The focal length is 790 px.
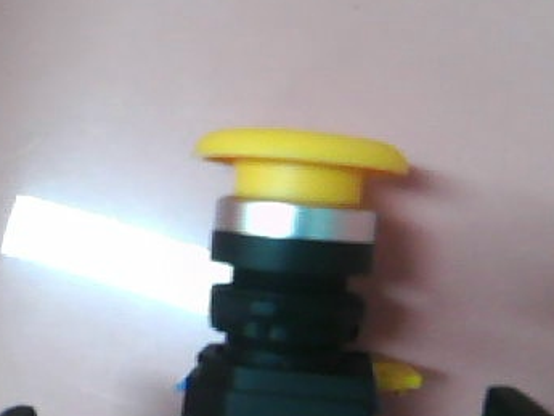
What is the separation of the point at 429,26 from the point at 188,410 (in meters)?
0.092

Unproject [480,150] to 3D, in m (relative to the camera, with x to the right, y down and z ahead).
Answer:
(0.041, -0.012, 0.163)

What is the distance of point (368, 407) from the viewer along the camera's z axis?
0.133 metres

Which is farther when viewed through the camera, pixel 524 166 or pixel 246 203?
pixel 524 166

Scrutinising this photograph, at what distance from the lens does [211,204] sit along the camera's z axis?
0.165m

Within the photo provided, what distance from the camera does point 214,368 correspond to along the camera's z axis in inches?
5.41

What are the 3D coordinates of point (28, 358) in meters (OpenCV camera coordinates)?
(-0.052, 0.031, 0.163)

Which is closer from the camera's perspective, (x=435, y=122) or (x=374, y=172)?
(x=374, y=172)

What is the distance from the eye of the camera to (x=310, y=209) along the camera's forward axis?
13.4cm

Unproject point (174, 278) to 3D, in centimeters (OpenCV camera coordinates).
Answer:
(-2.1, 1.5, 16.4)

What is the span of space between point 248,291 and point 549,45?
0.082m

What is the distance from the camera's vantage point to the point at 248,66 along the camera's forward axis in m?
0.168

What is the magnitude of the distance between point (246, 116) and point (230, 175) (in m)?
0.013

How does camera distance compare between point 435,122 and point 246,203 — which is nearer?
point 246,203

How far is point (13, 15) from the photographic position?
0.171 m

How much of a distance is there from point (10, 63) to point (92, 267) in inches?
1.87

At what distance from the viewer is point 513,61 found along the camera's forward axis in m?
0.165

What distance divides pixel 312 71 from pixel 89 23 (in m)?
0.049

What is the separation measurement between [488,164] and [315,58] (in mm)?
42

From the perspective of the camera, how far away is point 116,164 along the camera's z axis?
0.167m

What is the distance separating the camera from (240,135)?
13.3 cm
